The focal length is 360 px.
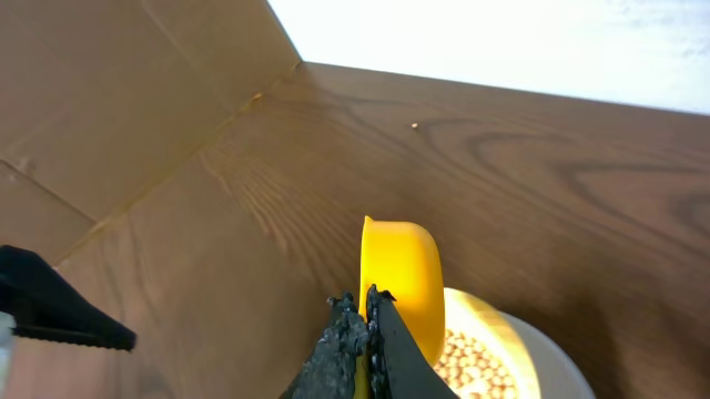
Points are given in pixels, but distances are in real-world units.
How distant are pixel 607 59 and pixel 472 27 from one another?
0.157m

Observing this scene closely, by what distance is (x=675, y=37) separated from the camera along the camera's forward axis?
297 millimetres

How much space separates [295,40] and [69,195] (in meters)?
0.589

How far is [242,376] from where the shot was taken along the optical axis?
0.358 meters

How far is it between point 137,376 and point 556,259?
0.474 m

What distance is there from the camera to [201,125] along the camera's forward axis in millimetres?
818

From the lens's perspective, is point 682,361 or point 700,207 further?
point 700,207

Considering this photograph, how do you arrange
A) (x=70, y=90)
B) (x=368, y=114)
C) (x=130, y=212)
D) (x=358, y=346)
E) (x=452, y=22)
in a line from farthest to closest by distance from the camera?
(x=130, y=212) → (x=70, y=90) → (x=368, y=114) → (x=452, y=22) → (x=358, y=346)

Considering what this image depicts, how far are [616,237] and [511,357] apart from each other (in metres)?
0.167

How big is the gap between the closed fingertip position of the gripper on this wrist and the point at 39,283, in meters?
0.204

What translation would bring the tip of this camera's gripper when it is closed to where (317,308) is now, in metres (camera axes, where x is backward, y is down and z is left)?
(-0.277, 0.080, 0.034)

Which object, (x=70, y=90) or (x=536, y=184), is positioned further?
(x=70, y=90)

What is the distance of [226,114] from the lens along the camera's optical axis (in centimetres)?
84.2

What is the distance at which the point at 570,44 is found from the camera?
1.203 ft

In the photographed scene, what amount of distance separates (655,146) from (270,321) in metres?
0.409

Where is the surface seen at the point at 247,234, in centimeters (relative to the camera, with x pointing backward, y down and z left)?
(-51.5, 5.3, 14.8)

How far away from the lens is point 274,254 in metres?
0.458

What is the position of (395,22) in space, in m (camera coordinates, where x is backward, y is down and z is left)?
(-0.544, -0.265, -0.067)

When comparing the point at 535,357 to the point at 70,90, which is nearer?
the point at 535,357

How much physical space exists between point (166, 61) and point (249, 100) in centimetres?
19.0

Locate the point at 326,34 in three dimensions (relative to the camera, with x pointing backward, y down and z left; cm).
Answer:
(-72.6, -32.9, 5.0)

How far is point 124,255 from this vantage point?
2.113ft

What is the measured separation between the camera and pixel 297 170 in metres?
0.569

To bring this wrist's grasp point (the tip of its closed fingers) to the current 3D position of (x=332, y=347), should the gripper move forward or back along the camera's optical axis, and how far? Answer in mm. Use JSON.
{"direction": "back", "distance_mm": 21}

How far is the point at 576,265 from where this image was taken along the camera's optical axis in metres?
0.284

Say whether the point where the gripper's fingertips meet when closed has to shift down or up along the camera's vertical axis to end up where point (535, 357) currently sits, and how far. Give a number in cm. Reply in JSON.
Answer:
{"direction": "down", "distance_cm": 6.4}

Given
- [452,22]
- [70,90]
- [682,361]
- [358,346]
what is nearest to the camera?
[358,346]
